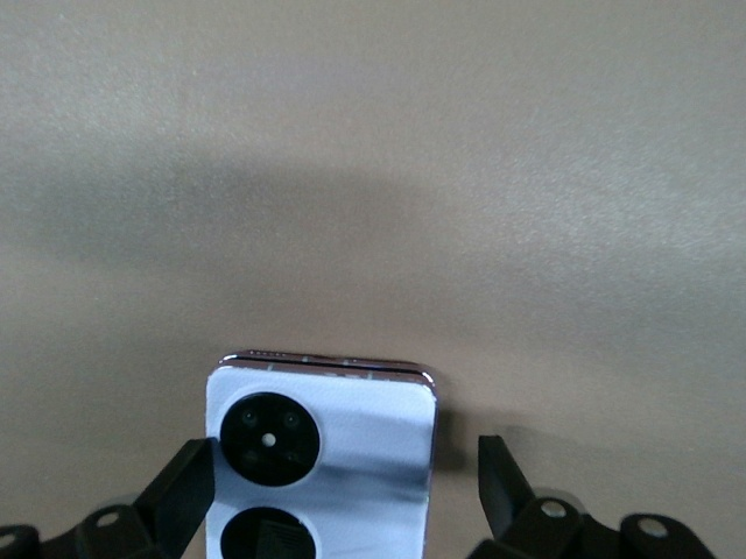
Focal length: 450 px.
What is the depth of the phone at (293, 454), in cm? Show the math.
Real span ≈ 7.0 cm
Endpoints: (215, 454), (431, 454)
Apparent span = 431 - 215 = 216 px
Distance = focal length * real span / apparent span = 450 * 7.0 / 216 = 14.6 cm
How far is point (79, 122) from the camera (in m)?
0.149
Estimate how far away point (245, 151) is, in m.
0.148
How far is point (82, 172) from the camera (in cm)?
15.2
